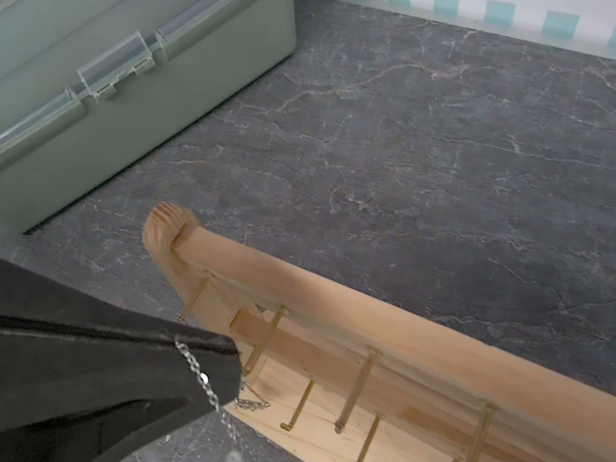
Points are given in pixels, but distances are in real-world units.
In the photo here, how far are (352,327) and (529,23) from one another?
0.485m

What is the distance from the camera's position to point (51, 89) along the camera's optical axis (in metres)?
0.408

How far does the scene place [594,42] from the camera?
1.711 ft

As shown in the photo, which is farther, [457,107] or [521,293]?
[457,107]

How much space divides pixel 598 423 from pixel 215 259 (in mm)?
146

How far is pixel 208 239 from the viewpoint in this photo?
207mm

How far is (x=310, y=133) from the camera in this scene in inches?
19.26

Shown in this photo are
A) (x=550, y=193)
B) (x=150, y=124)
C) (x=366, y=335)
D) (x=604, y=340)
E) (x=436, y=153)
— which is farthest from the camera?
(x=150, y=124)

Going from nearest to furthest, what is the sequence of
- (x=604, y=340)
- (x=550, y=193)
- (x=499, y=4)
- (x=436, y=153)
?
(x=604, y=340) < (x=550, y=193) < (x=436, y=153) < (x=499, y=4)

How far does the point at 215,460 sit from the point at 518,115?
389 mm

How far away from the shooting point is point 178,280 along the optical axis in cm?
21.7

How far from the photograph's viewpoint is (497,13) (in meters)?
0.554

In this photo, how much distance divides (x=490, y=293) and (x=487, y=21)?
1.098ft

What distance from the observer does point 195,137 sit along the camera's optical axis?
516 millimetres

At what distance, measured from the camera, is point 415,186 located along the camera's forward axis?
1.420 ft

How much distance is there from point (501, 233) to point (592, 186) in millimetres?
79

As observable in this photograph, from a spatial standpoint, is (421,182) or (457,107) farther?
(457,107)

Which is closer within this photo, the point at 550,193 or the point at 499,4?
the point at 550,193

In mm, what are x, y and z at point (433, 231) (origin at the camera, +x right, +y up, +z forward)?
(101, -2, 406)

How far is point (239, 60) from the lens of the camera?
50.6 centimetres

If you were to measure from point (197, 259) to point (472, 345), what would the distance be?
11.6 cm

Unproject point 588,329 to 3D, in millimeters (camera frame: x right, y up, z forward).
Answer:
(189, -65, 346)

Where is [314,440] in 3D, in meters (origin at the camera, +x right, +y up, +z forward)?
(0.003, -0.138, 0.314)
